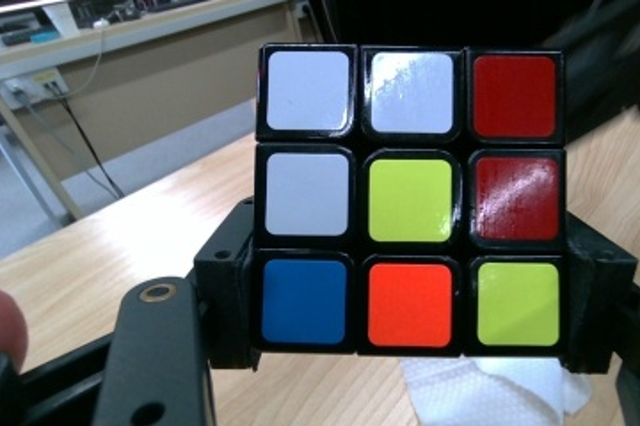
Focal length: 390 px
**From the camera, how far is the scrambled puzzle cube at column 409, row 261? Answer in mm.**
77 mm

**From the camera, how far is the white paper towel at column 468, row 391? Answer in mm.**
201 mm

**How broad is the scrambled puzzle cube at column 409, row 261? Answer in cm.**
6.2 cm

